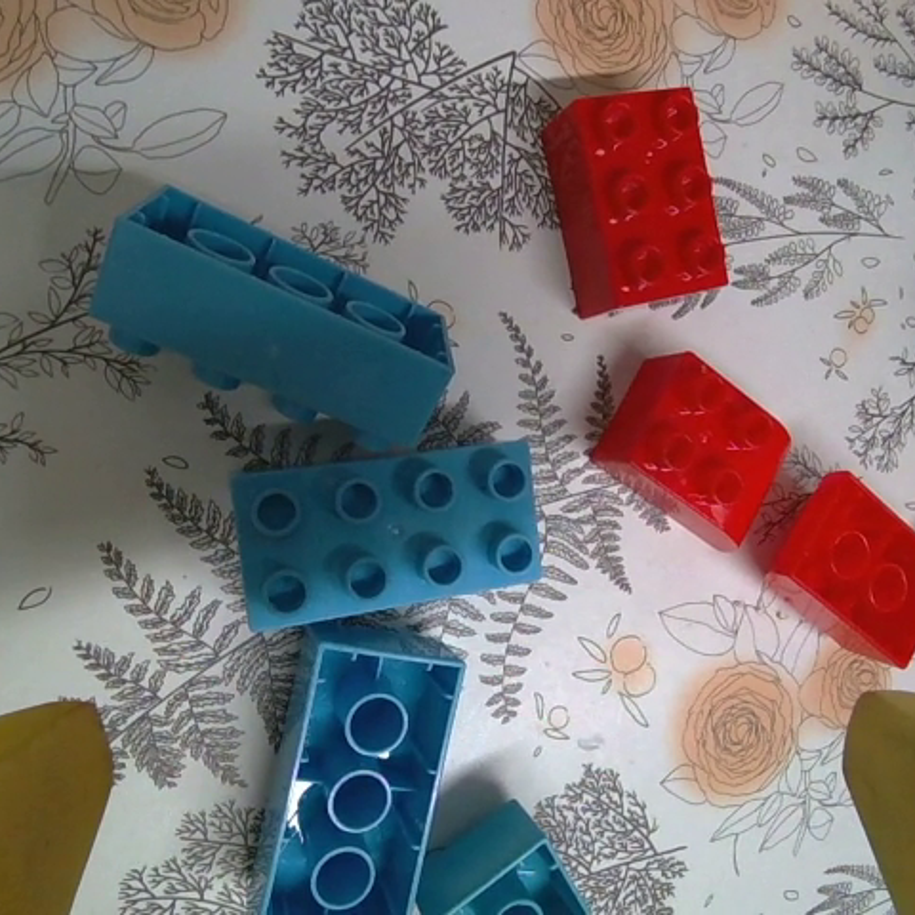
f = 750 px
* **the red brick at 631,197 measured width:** 1.4 in
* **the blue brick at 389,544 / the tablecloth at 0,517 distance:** 3.1 in
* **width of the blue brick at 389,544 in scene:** 1.2 in
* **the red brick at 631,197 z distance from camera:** 6.7 in
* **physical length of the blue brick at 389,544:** 2.5 in
